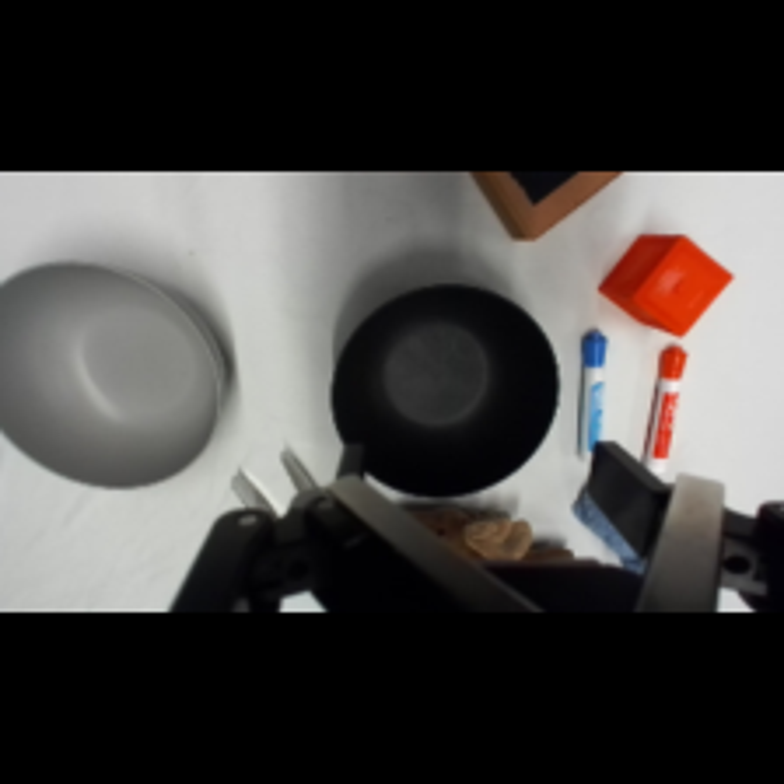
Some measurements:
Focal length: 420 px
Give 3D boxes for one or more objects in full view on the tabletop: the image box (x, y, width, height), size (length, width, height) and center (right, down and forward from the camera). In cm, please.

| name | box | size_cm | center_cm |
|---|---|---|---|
| red cube | [598, 234, 137, 102] | [6.2, 6.0, 5.2] | [20.7, -8.4, 33.5] |
| black bowl | [332, 287, 228, 210] | [16.7, 16.5, 5.5] | [4.3, -0.2, 35.3] |

